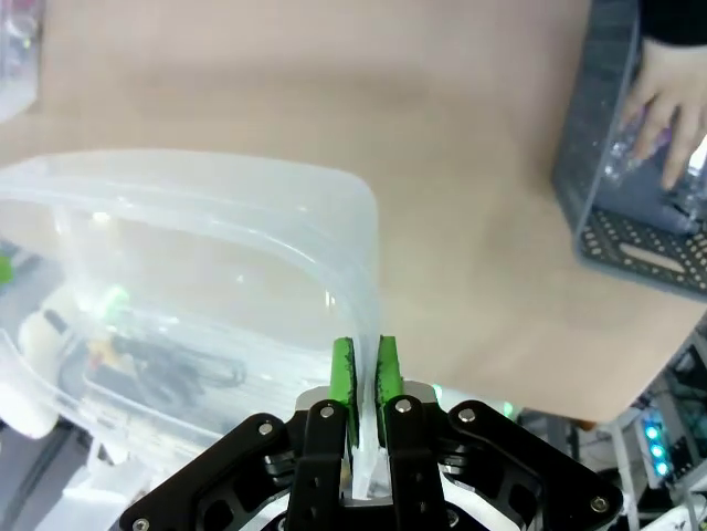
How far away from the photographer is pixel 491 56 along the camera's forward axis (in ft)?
1.000

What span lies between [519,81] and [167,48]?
0.356m

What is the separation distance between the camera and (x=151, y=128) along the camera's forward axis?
1.326 ft

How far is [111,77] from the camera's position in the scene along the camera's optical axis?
374 mm

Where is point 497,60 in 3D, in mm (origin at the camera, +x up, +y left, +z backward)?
(189, -127, -305)

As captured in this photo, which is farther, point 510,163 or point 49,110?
point 49,110

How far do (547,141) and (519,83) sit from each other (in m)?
0.061

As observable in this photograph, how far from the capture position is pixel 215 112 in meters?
0.382

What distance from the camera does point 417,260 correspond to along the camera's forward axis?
1.431 feet

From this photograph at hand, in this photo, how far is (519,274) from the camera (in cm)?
41.9

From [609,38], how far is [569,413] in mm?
519

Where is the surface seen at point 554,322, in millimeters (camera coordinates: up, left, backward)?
(-60, -244, -445)

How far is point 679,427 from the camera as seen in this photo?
1078 mm

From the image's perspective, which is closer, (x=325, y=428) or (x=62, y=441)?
(x=325, y=428)

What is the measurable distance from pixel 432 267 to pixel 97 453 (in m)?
1.128

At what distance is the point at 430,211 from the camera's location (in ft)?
1.317

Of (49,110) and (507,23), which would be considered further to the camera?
(49,110)
